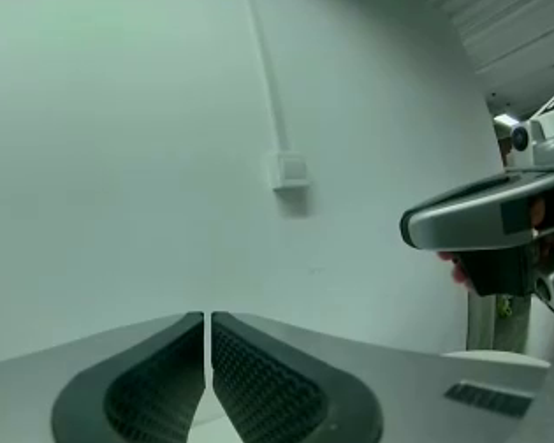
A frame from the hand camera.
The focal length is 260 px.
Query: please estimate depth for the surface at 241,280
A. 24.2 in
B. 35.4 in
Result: A. 24.2 in
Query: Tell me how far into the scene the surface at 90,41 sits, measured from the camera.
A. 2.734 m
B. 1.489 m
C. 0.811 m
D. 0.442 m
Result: D. 0.442 m
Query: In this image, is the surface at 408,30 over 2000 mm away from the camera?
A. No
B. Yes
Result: A. No
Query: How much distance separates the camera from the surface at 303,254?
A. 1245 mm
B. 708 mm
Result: B. 708 mm
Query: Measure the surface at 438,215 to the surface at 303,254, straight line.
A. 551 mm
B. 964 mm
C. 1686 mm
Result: A. 551 mm
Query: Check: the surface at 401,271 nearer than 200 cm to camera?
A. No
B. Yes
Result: B. Yes
